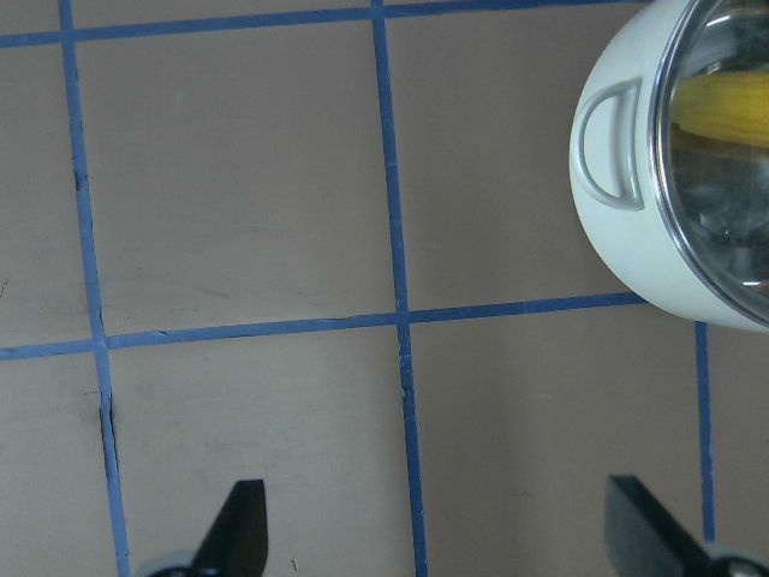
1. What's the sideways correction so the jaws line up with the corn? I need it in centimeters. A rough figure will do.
20 centimetres to the right
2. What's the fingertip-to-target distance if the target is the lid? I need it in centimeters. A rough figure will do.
Approx. 33 centimetres
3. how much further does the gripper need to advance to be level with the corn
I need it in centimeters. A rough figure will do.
Approx. 21 centimetres
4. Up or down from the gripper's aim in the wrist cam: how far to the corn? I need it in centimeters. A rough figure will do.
15 centimetres up
